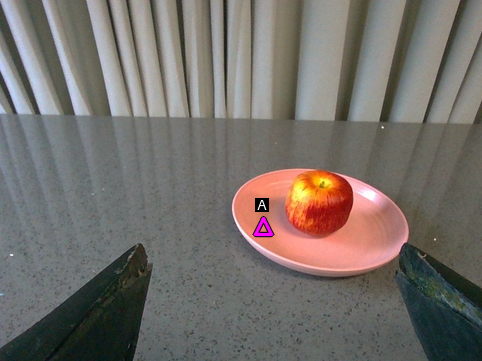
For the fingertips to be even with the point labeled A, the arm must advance 20.5 cm.
